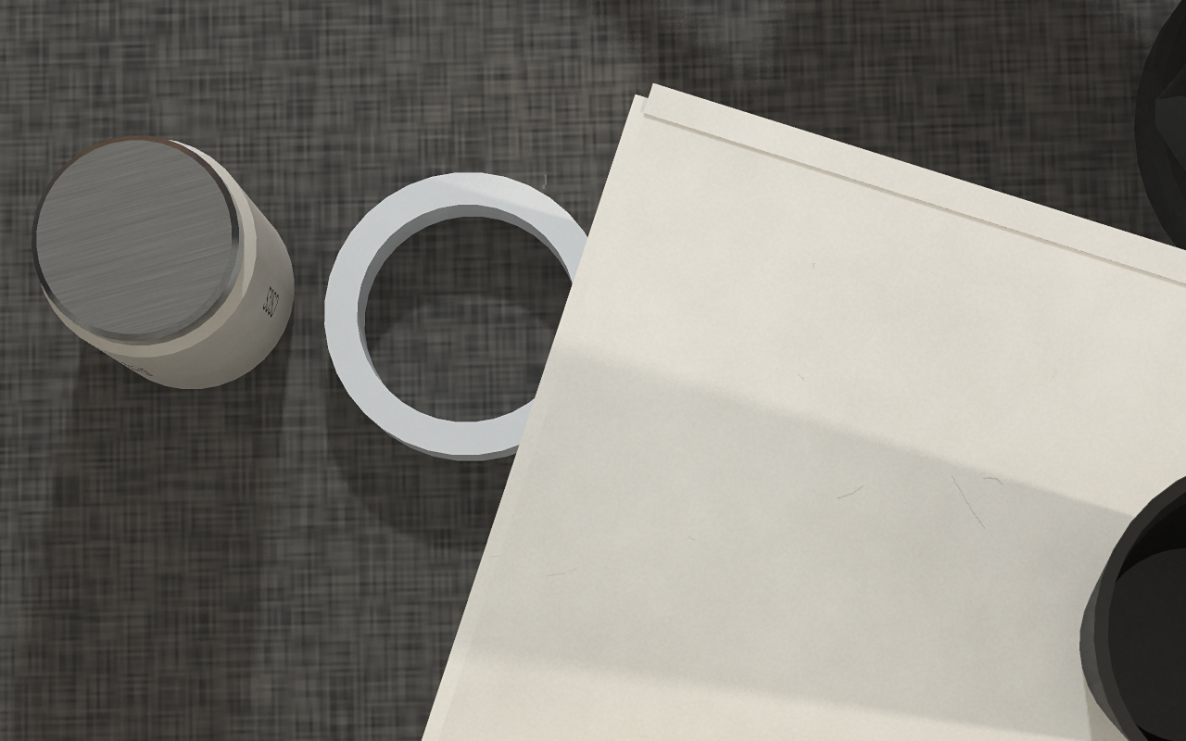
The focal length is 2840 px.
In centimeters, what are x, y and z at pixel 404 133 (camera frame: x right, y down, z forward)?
(-6.7, -8.4, 101.3)

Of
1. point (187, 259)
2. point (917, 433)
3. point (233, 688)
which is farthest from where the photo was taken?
point (233, 688)

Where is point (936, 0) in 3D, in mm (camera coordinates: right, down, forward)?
(122, -132, 1013)

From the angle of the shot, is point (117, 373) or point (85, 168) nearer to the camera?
point (85, 168)

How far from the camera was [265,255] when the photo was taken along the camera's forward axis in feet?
3.055

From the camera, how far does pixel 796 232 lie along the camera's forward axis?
2.368ft

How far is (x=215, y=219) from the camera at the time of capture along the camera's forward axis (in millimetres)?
892

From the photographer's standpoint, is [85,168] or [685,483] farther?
[85,168]

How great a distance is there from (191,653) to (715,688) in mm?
333

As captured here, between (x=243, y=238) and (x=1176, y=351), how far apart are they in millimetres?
320

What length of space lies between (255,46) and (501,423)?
167 millimetres

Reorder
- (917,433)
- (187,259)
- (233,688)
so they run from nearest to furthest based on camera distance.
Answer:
(917,433) < (187,259) < (233,688)

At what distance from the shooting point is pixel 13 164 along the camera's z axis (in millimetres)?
1016

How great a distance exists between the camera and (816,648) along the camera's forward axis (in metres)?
0.709

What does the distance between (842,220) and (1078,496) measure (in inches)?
3.59

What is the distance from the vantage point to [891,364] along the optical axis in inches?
28.23

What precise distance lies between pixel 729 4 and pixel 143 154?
234 millimetres

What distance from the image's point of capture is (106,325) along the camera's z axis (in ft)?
2.916

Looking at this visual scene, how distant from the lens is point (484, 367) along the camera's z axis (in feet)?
3.288

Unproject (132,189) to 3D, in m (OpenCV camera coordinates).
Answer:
(-0.145, -0.057, 0.894)

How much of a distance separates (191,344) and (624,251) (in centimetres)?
23.0

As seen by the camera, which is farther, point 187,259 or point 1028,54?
point 1028,54

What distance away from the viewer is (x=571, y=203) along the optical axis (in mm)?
1008
